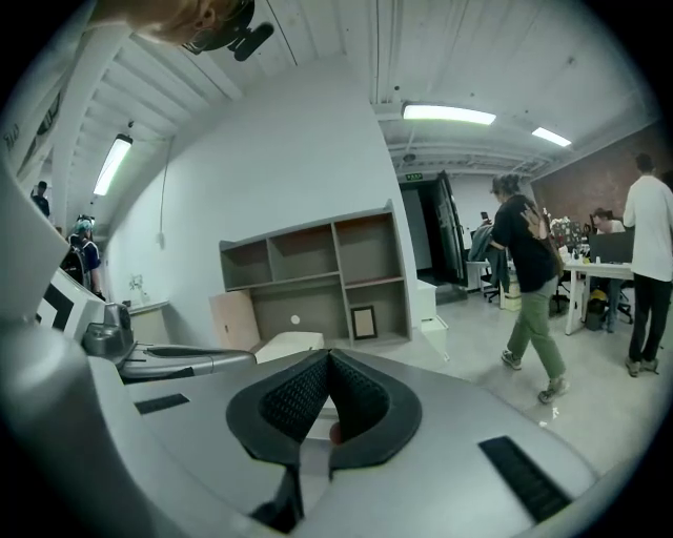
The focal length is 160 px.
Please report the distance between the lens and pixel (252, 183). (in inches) 32.1 in.
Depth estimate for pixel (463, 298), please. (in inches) 105.6 in.
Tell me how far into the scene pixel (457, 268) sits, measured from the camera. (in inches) 106.1 in.
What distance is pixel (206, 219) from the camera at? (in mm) 882 mm.
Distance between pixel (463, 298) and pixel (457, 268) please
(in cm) 63.9 cm.
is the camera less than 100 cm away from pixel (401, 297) Yep.
